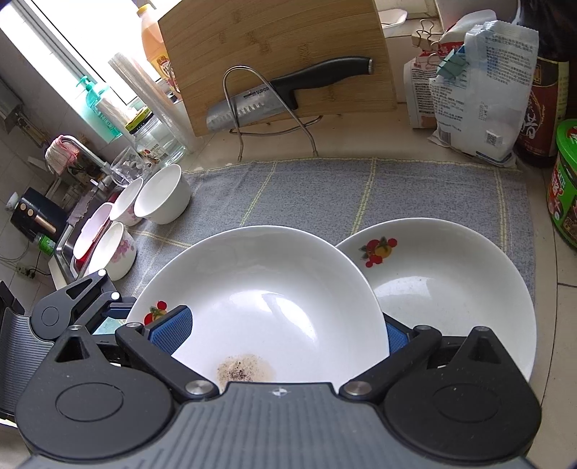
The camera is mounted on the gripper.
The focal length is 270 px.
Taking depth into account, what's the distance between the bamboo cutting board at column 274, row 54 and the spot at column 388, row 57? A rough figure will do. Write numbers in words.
One hundred forty-one millimetres.
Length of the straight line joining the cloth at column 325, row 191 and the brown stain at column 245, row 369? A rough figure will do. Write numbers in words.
Two hundred twenty millimetres.
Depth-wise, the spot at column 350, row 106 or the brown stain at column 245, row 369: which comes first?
The brown stain at column 245, row 369.
